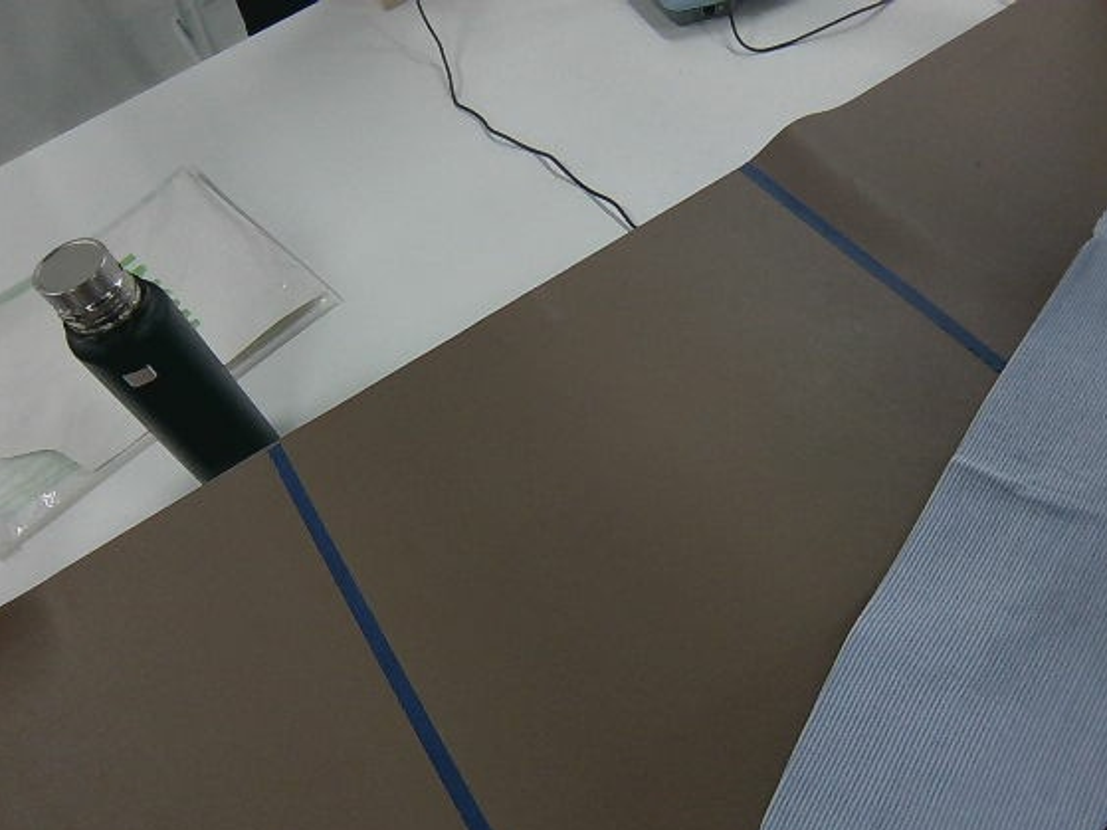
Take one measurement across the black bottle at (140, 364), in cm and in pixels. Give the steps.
True span ~ 6.5 cm
Endpoints: (109, 389), (188, 326)
Span in the image = sqrt((188 - 109)**2 + (389 - 326)**2) = 101 px
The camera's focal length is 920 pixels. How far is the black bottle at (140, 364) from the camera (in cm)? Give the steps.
Depth = focal length * true span / span in the image = 920 * 6.5 / 101 = 59.2 cm
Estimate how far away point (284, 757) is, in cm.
50.9
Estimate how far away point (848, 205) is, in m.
0.65
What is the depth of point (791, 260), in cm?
63.6
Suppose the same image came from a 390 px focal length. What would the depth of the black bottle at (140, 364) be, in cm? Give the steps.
Depth = focal length * true span / span in the image = 390 * 6.5 / 101 = 25.1 cm
